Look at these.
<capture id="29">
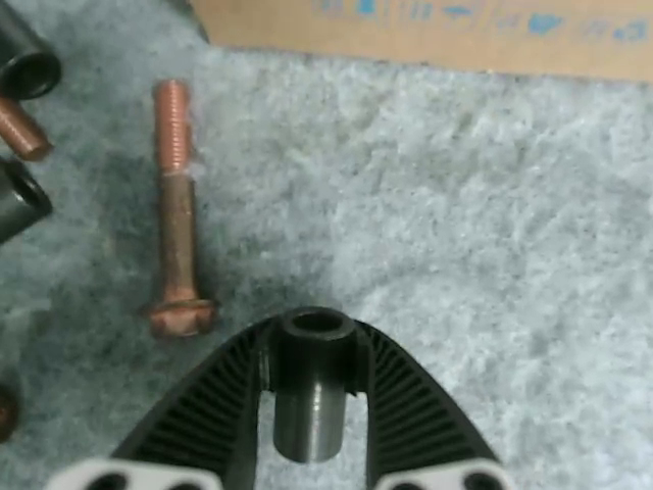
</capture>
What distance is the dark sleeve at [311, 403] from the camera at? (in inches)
4.1 inches
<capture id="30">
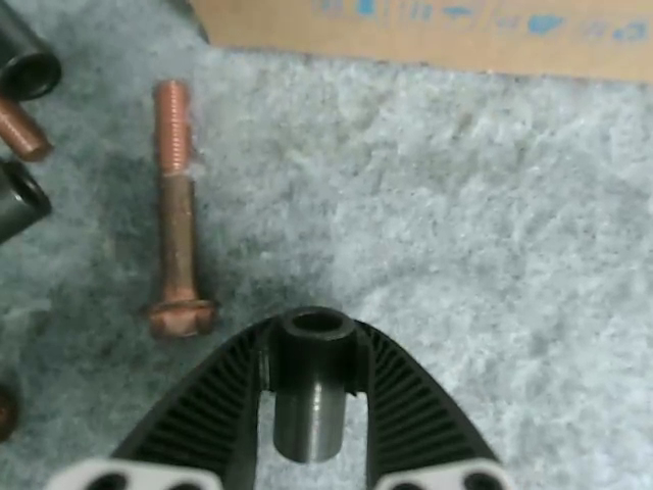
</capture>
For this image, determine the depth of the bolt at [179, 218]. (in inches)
5.1 inches
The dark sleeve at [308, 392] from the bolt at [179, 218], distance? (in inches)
2.4 inches
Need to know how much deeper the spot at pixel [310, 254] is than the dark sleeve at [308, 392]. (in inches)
1.1 inches
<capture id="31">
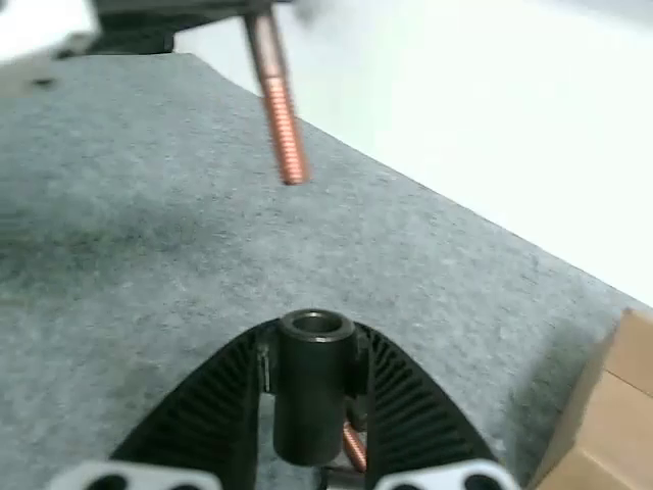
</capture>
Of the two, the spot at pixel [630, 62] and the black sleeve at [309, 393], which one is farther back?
The spot at pixel [630, 62]
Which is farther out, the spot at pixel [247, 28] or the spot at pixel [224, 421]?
The spot at pixel [247, 28]
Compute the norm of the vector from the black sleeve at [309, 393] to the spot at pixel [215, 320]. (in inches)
7.2 inches
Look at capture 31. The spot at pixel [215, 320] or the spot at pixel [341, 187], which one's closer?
The spot at pixel [215, 320]
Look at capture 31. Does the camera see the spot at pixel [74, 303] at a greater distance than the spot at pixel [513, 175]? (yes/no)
No
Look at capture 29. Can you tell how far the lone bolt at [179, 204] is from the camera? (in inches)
5.1 inches
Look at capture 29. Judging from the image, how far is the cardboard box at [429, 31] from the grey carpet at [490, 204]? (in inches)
2.0 inches
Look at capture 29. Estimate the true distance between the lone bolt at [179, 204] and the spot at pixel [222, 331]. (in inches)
1.5 inches
